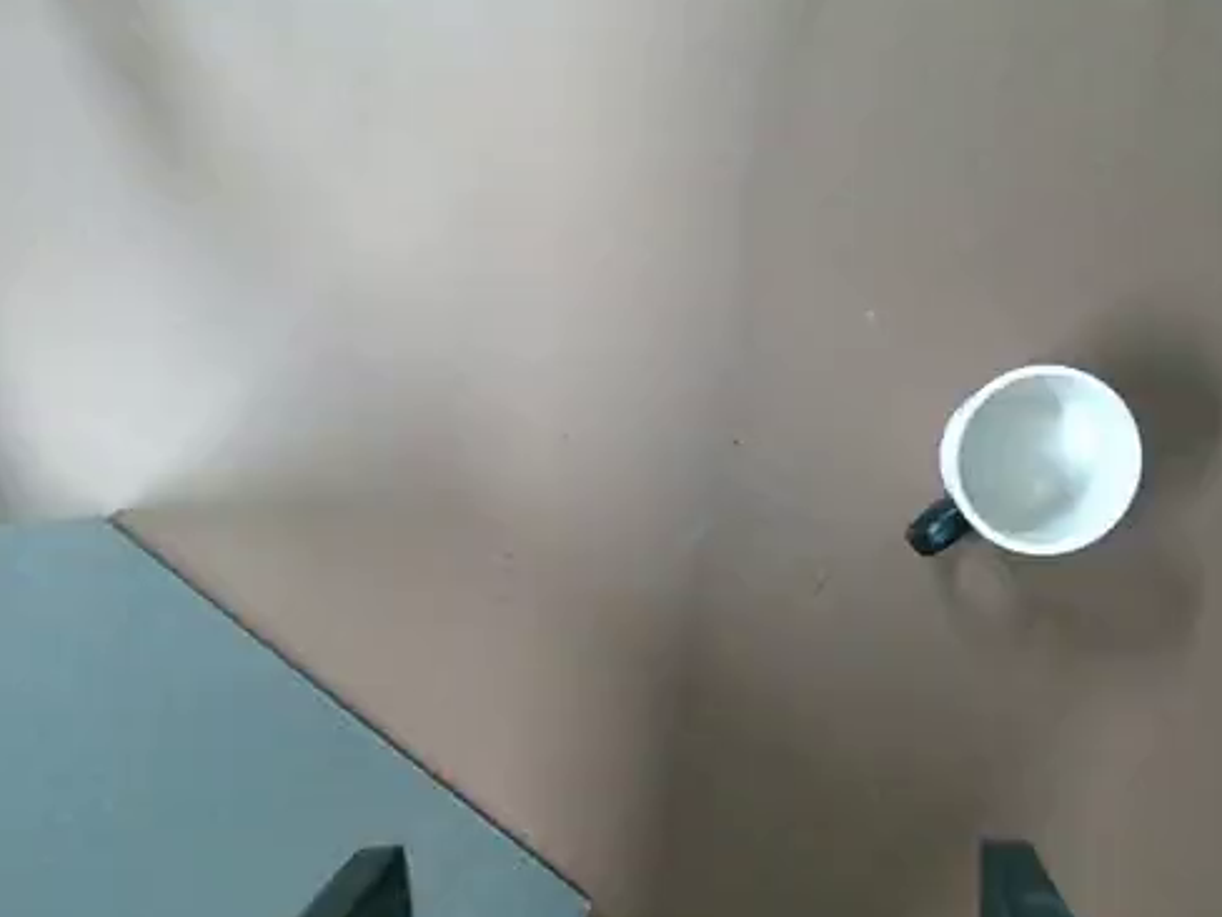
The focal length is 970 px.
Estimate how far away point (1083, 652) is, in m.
0.574
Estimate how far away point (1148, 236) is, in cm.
55.3
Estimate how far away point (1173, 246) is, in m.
0.552
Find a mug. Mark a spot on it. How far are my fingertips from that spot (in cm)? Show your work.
Where the fingertips would meet: pixel (703, 852), depth ~ 15.6 cm
Mug: pixel (1040, 457), depth ~ 56.6 cm
Forward = object depth - fingertip depth = 56.6 - 15.6 = 41.0 cm
Right of the fingertips ~ 17.4 cm
Down from the fingertips ~ -8.7 cm
Total distance = sqrt(forward**2 + right**2 + down**2) = sqrt(41.0**2 + 17.4**2 + (-8.7)**2) = 45.4 cm
